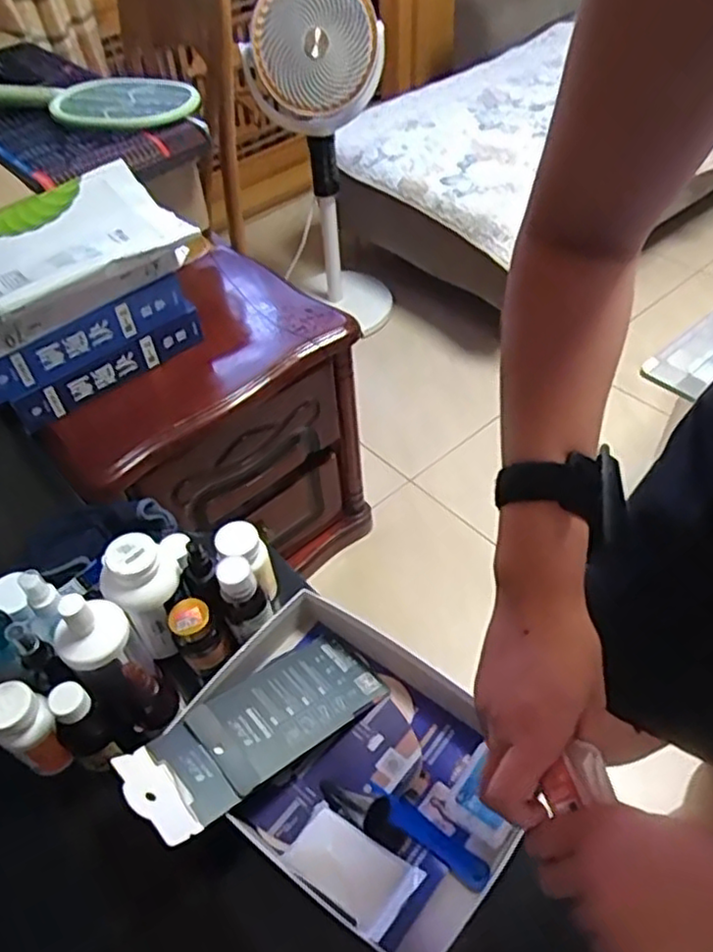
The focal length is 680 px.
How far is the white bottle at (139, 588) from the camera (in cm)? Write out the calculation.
Opposite edges: (157, 543), (153, 658)
Physical size ≈ 11.7 cm
Size in the image = √((157 - 153)² + (658 - 543)²) = 115 px
Distance = focal length · physical size / size in the image = 680 · 11.7 / 115 = 69.2 cm
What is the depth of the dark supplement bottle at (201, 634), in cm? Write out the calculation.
Opposite edges: (175, 604), (221, 667)
Physical size ≈ 7.7 cm
Size in the image = √((221 - 175)² + (667 - 604)²) = 78 px
Distance = focal length · physical size / size in the image = 680 · 7.7 / 78 = 67.1 cm
